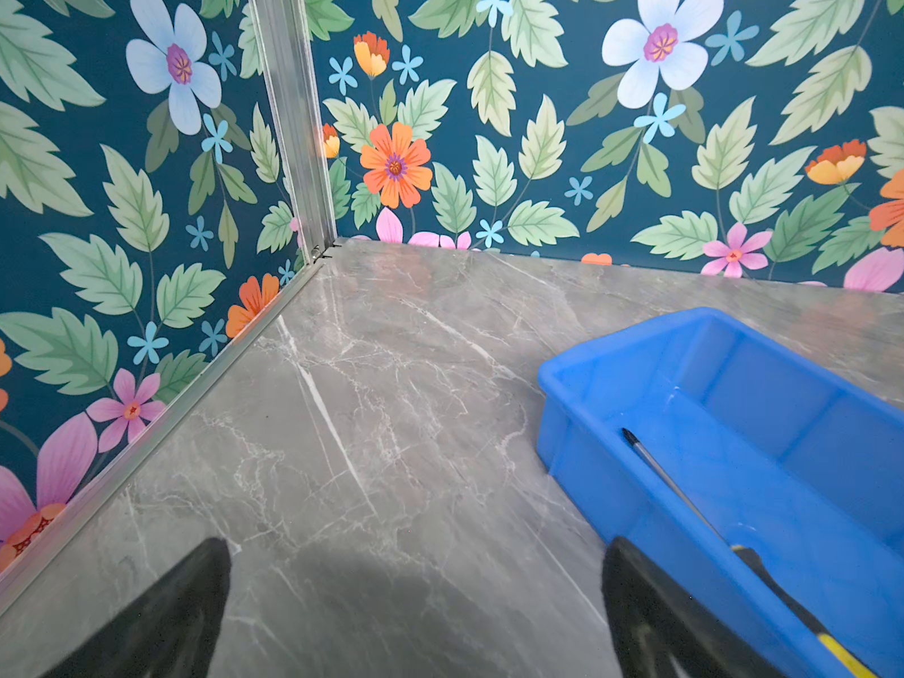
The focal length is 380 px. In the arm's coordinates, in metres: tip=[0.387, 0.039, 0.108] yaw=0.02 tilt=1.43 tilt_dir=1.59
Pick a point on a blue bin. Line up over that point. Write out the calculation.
Blue bin: at (829, 483)
Spot straight below the gripper: below the picture
Offset right in the picture: about 0.216 m
Offset up in the picture: about 0.072 m
Picture right, in the arm's axes = (cos(yaw), sin(yaw)) = (cos(0.02), sin(0.02)) = (1.000, 0.020)
Picture up, in the arm's axes = (-sin(yaw), cos(yaw)) = (-0.020, 1.000)
Move = offset right * picture right + offset up * picture up = 0.216 * (1.000, 0.020) + 0.072 * (-0.020, 1.000) = (0.215, 0.076) m
New position = tip + move = (0.387, 0.039) + (0.215, 0.076) = (0.602, 0.115) m
Distance to move = sqrt(0.215^2 + 0.076^2) = 0.228 m
Lined up before moving (within 0.02 m)? 0.228 >= 0.02, so no
